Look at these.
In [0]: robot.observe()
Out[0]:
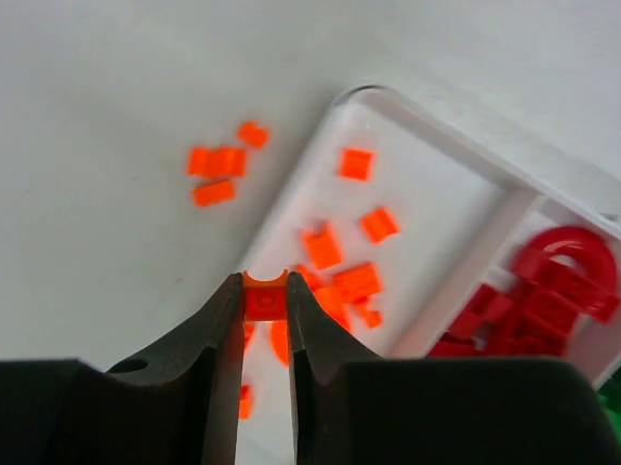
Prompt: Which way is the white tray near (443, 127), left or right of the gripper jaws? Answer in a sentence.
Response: To bring the tool in line with the white tray near (443, 127), nudge it right.

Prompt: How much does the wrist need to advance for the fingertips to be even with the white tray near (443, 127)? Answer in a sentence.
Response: Projected onto the approach axis, the distance from the fingertips to the white tray near (443, 127) comes to 10.1 centimeters.

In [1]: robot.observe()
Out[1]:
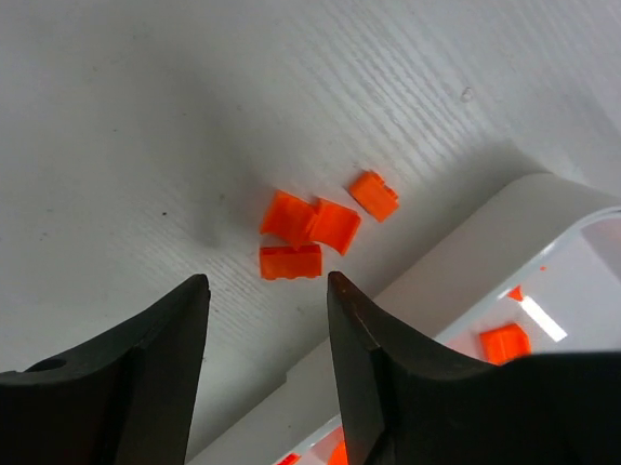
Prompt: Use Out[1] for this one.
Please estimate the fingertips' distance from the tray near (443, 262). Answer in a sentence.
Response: From the fingertips, the distance to the tray near (443, 262) comes to 6.5 centimeters.

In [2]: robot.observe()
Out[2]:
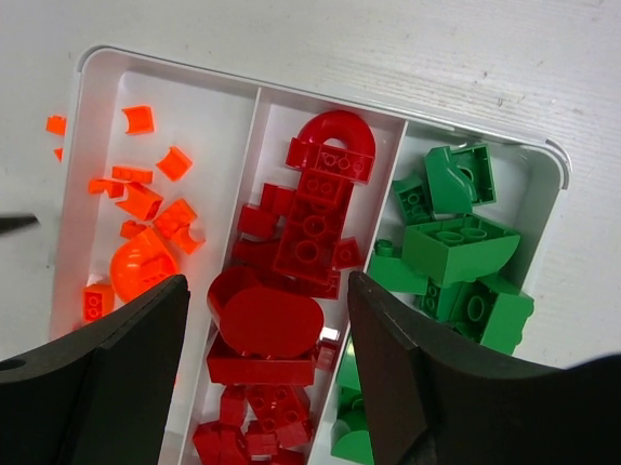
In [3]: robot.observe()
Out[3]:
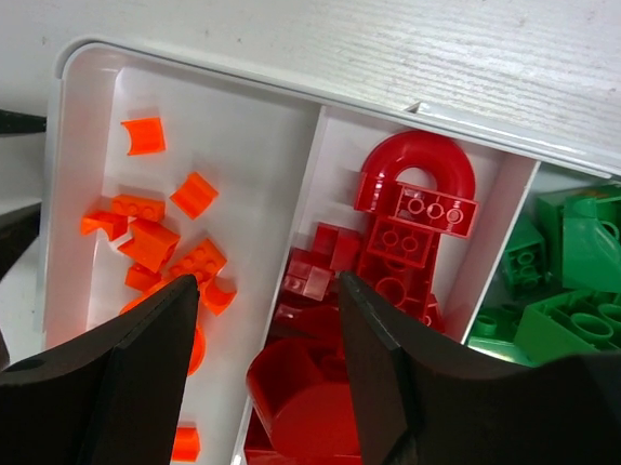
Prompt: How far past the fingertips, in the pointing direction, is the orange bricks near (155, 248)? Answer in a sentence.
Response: To be level with the orange bricks near (155, 248), the gripper must still advance 4.1 centimeters.

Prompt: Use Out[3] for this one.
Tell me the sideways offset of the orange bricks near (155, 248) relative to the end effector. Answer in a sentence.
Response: The lateral shift required before the jaws line up with the orange bricks near (155, 248) is 5.5 centimeters left.

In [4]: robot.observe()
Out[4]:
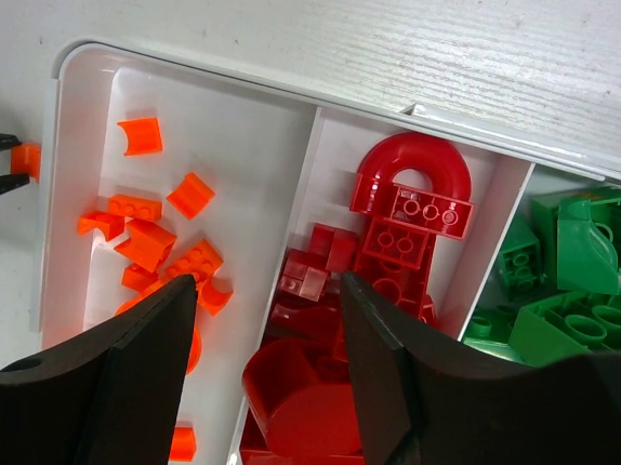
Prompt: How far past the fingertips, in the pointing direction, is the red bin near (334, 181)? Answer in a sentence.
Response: Depth-wise, along the approach, the red bin near (334, 181) lies in front of the fingers by 6.0 centimeters.

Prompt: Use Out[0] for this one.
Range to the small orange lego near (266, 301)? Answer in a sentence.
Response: The scene depth at the small orange lego near (266, 301) is 13.4 centimeters.

